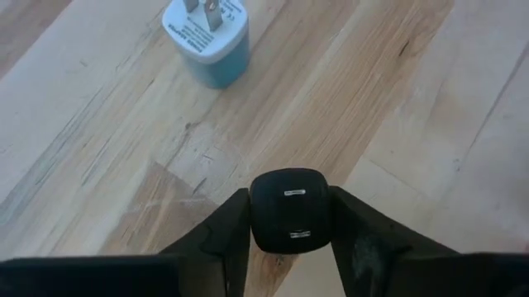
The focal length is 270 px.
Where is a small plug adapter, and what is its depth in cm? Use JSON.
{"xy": [204, 25], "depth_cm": 10.6}
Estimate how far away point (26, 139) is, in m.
0.133
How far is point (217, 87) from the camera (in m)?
0.136
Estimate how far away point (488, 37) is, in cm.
14.4
